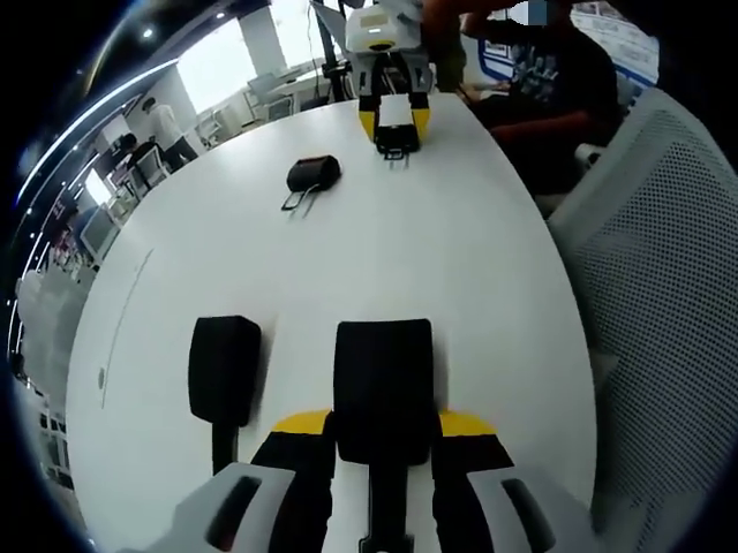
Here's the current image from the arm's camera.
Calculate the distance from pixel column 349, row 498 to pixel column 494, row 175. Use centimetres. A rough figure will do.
About 29 cm
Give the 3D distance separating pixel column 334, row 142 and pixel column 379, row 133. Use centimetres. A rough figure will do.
About 9 cm
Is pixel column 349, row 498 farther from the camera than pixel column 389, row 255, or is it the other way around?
Pixel column 389, row 255
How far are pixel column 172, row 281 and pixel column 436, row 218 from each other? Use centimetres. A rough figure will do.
About 30 cm
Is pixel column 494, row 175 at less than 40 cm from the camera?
Yes
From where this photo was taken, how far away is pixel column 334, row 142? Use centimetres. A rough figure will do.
About 30 cm
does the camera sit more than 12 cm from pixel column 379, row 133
Yes
